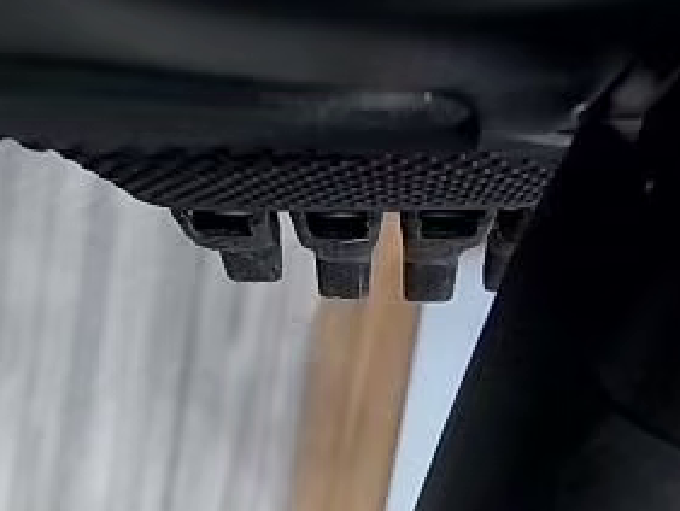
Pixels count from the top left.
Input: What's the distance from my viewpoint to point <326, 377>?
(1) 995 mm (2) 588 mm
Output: 1
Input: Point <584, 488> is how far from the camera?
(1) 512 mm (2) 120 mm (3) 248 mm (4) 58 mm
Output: 4
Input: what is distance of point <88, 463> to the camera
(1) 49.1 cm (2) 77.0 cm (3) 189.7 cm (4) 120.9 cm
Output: 2
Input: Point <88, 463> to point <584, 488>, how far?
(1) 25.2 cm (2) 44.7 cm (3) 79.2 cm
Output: 3
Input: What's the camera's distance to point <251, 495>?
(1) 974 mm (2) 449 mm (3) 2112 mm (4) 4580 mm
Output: 1
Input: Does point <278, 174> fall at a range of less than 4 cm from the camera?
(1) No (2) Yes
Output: 1
